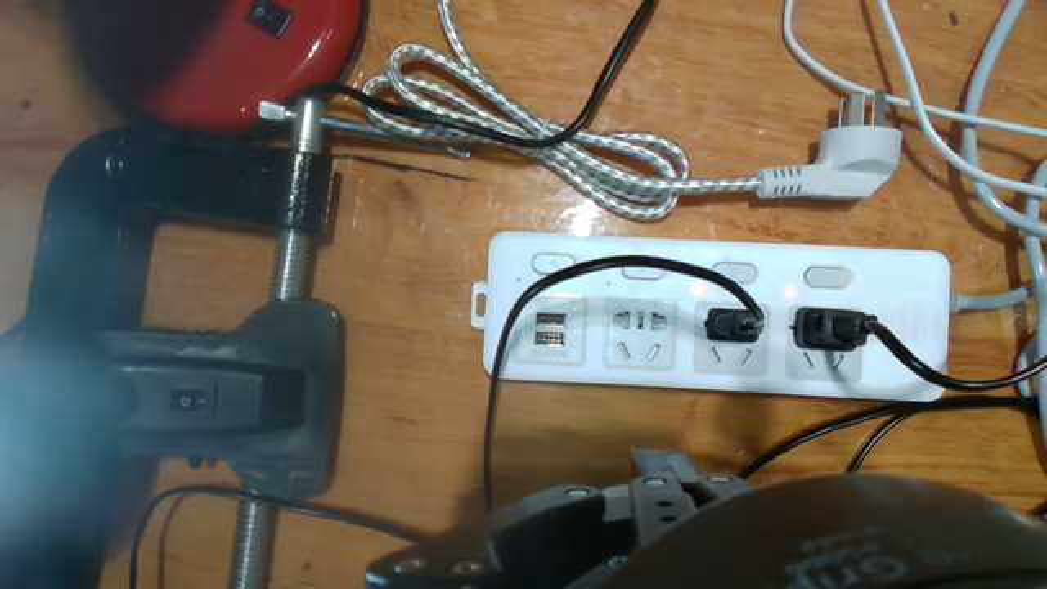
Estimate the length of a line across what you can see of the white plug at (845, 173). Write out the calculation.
Physical span ~ 3.4 cm
Endpoints: (819, 143), (866, 197)
Span in pixels = sqrt((866 - 819)**2 + (197 - 143)**2) = 72 px
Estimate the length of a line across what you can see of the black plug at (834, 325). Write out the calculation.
Physical span ~ 1.8 cm
Endpoints: (833, 350), (836, 310)
Span in pixels = sqrt((836 - 833)**2 + (350 - 310)**2) = 40 px
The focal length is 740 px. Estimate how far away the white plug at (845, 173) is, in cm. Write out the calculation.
Depth = focal length * physical span / span in pixels = 740 * 3.4 / 72 = 34.9 cm
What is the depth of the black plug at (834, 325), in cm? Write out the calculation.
Depth = focal length * physical span / span in pixels = 740 * 1.8 / 40 = 33.3 cm
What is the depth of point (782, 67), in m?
0.378
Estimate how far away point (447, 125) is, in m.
0.344
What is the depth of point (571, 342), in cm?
34.7
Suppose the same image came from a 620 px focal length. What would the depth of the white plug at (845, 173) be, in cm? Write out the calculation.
Depth = focal length * physical span / span in pixels = 620 * 3.4 / 72 = 29.3 cm
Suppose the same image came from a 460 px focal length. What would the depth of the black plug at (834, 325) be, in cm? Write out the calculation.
Depth = focal length * physical span / span in pixels = 460 * 1.8 / 40 = 20.7 cm
